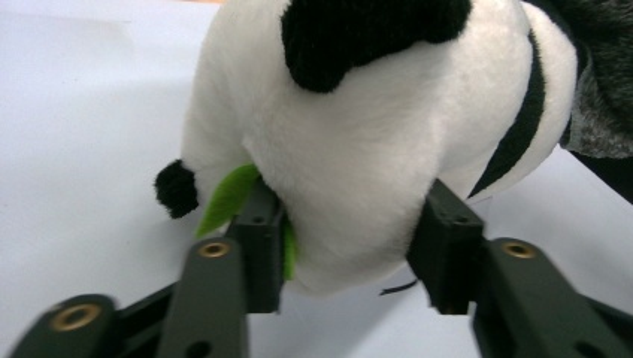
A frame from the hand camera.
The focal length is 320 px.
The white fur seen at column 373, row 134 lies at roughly 77 millimetres from the camera.
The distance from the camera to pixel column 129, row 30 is 236 millimetres.
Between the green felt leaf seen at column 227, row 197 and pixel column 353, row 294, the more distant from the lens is pixel column 353, row 294.
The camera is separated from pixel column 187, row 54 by 246 millimetres.
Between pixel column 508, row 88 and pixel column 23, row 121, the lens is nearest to pixel column 508, row 88.
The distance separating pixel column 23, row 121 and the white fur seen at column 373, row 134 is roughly 181 millimetres.
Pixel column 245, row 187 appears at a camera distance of 105 millimetres.
